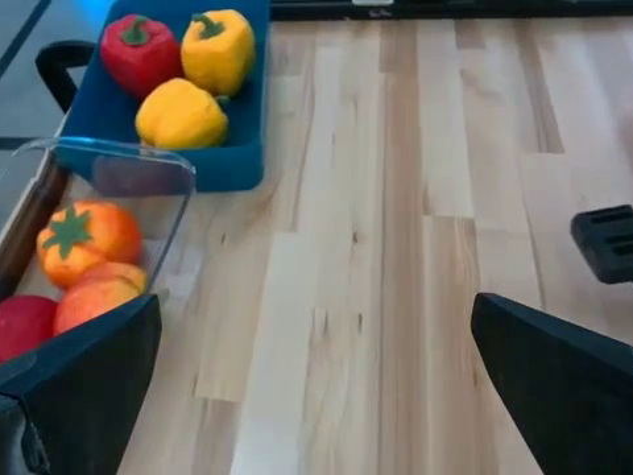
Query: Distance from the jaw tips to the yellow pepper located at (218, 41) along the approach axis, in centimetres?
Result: Something like 36.5 centimetres.
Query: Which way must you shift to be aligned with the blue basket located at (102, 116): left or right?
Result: Left, judging by the image.
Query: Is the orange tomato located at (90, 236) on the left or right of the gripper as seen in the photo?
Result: For the orange tomato located at (90, 236), it's left.
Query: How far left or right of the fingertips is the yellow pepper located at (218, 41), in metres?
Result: Should be 0.070 metres to the left.
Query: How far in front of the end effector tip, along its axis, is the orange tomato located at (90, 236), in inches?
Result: 8.3 inches.
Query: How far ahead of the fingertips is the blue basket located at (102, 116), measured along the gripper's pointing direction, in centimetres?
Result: Roughly 37.1 centimetres ahead of the tips.
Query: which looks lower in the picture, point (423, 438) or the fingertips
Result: In the picture, point (423, 438) appears lower than the fingertips.
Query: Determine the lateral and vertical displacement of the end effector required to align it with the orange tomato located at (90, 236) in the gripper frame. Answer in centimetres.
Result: Move the gripper 15.3 centimetres to the left and 5.2 centimetres down.
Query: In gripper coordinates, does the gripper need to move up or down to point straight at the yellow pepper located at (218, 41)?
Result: You'd move up.
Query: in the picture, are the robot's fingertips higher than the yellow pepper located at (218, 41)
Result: No.
